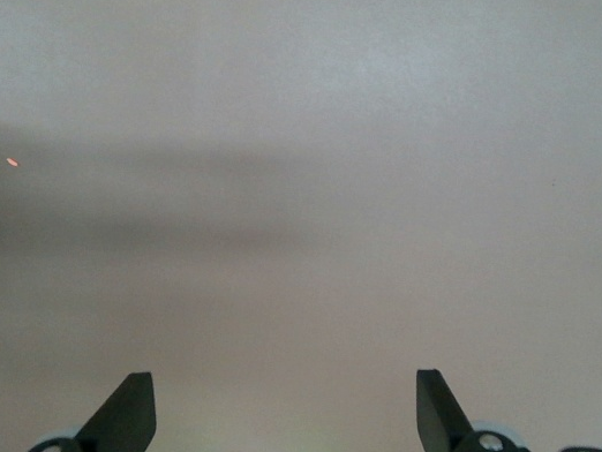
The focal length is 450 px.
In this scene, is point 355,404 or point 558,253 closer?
point 558,253

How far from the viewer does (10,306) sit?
2.069 ft

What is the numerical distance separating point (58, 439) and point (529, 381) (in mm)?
693

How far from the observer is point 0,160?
57.9 cm

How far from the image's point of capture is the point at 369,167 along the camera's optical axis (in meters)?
0.573

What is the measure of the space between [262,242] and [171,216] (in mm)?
125

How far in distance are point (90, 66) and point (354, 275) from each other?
42.8cm

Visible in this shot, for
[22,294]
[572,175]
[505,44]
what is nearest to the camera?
[505,44]

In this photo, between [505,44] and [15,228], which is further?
[15,228]

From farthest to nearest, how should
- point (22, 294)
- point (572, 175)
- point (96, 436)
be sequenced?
point (22, 294) > point (572, 175) > point (96, 436)

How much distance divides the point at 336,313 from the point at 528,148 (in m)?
0.337

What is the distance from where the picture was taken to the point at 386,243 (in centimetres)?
60.0

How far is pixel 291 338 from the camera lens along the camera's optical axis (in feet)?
2.094

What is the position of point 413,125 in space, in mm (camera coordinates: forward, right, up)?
(558, 143, 128)

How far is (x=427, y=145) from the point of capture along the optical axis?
0.565 metres

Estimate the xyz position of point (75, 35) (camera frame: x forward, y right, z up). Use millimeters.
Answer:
(538, -272, 231)

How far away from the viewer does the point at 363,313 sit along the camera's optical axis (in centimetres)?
62.7

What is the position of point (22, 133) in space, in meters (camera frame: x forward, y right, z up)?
(0.569, -0.352, 0.118)

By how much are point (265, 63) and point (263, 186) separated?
0.152 metres

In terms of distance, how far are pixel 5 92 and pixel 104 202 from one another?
17.6 centimetres

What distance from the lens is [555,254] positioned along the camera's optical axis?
0.599 meters

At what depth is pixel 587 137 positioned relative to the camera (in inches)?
21.94

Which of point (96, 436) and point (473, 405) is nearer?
point (96, 436)
